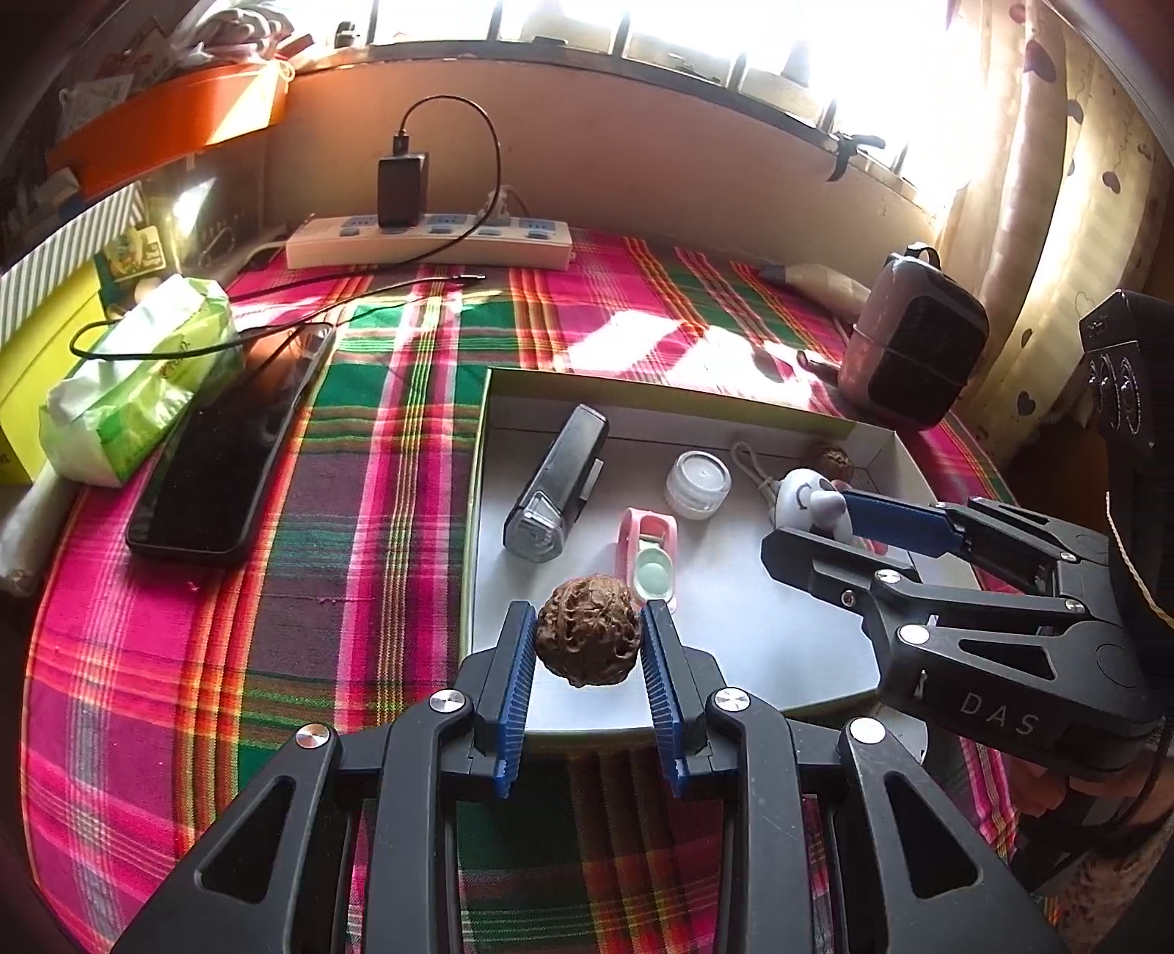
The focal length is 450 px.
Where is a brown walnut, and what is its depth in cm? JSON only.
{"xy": [589, 641], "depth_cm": 10.4}
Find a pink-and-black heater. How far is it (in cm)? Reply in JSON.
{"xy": [914, 342], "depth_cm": 25.0}
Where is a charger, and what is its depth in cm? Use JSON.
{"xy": [403, 191], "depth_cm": 28.9}
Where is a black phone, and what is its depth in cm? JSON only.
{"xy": [221, 470], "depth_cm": 15.3}
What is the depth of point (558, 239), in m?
0.338
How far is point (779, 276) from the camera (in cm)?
45.3
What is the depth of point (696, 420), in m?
0.216
